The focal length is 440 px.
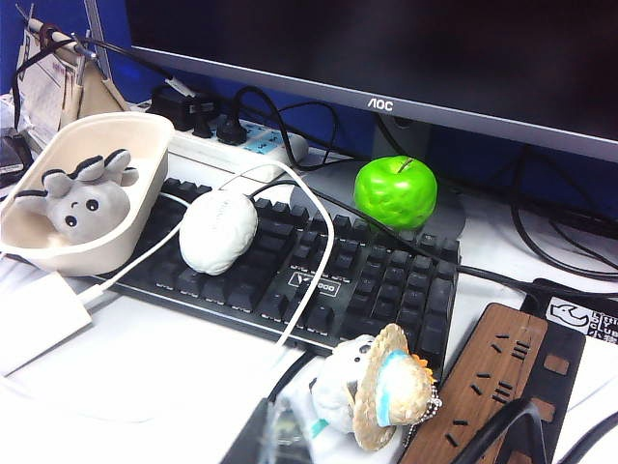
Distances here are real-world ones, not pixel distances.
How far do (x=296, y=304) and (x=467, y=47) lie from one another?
24.2cm

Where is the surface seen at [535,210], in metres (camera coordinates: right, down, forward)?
(0.246, -0.023, 0.491)

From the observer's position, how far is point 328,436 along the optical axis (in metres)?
0.285

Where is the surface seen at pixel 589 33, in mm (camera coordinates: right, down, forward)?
(192, -138, 307)

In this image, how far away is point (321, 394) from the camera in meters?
0.268

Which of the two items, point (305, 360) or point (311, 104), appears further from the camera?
point (311, 104)

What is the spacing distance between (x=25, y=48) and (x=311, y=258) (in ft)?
1.684

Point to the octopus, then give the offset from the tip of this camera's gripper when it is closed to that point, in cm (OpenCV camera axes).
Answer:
[82,198], offset (-17.5, -6.3, 25.5)

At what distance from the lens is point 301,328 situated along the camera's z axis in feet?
1.077

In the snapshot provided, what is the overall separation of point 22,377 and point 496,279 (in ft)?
1.282

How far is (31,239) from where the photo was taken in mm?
364

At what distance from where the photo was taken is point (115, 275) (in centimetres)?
35.9

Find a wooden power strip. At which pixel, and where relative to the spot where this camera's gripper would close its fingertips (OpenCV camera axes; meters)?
(502, 388), offset (0.129, 0.064, 0.187)

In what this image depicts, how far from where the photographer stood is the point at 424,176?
0.412 metres

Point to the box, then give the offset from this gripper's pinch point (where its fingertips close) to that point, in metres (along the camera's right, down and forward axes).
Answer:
[87, 256], offset (-0.159, -0.018, 0.231)

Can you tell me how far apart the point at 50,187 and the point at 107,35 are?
19.13 inches

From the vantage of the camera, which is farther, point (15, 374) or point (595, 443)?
point (15, 374)

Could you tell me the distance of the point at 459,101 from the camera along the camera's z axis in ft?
1.220

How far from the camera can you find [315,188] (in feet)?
1.717

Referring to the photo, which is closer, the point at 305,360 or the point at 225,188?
the point at 305,360
